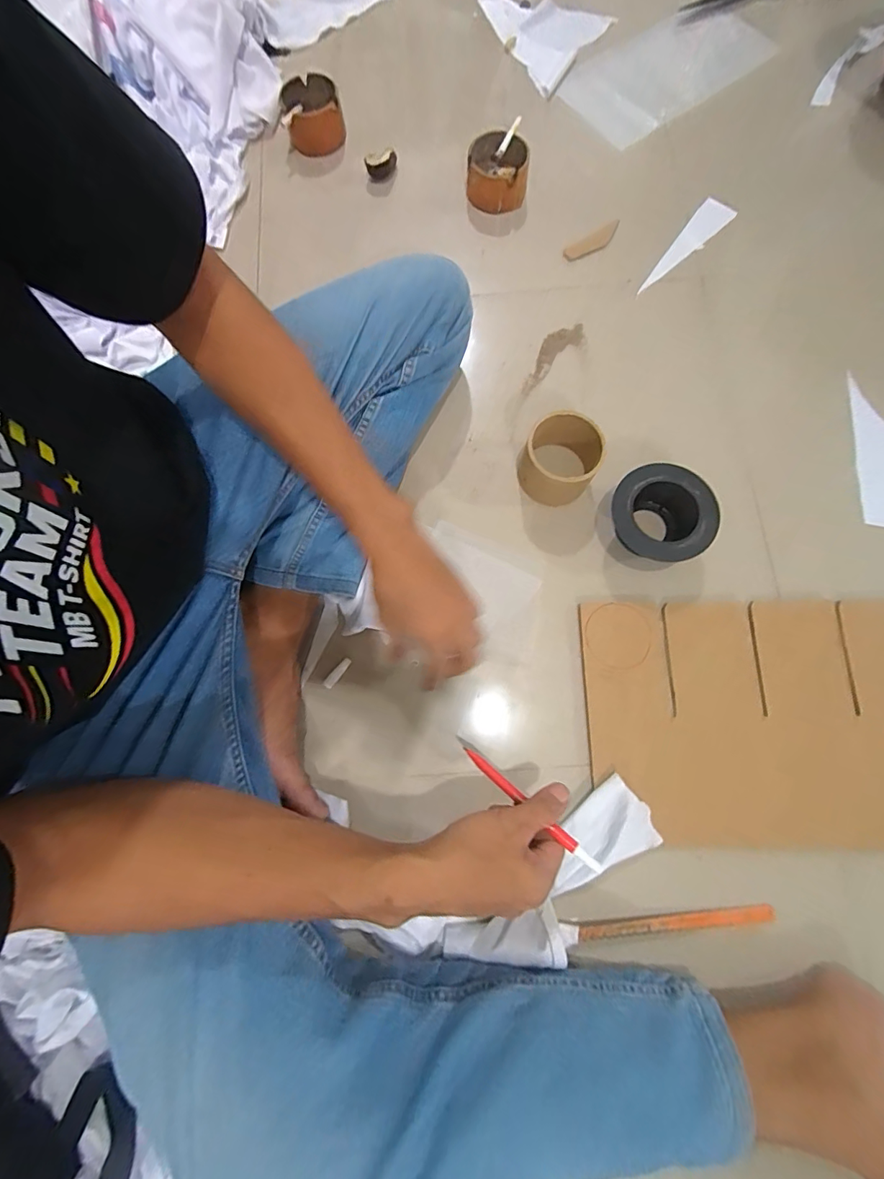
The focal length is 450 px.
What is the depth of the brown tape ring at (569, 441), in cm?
51.1
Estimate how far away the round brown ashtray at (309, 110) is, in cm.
65.7
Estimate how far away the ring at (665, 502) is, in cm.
49.5
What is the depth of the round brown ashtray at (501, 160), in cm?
62.2
